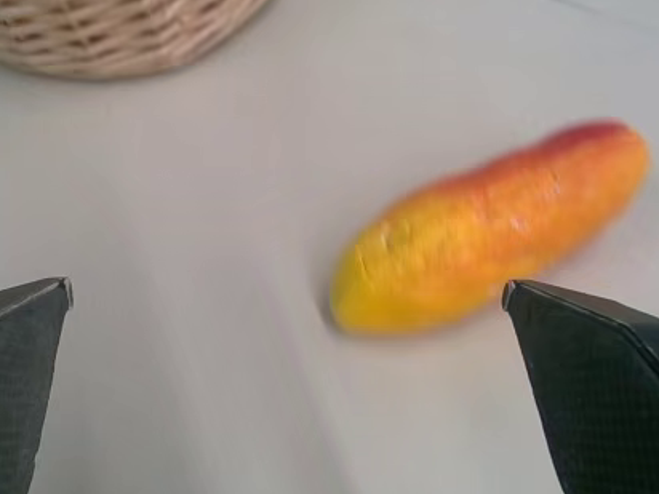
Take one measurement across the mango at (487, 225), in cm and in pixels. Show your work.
Physical size ≈ 11.9 cm
Opposite edges: (332, 315), (641, 138)
Size in the image = √((641 - 332)² + (315 - 138)²) = 356 px
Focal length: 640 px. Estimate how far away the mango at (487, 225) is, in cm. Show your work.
Depth = focal length · physical size / size in the image = 640 · 11.9 / 356 = 21.4 cm
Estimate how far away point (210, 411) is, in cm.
21.9
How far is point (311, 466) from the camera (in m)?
0.205
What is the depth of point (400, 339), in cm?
22.2
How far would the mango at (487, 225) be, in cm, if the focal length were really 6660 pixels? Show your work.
Depth = focal length · physical size / size in the image = 6660 · 11.9 / 356 = 222.6 cm
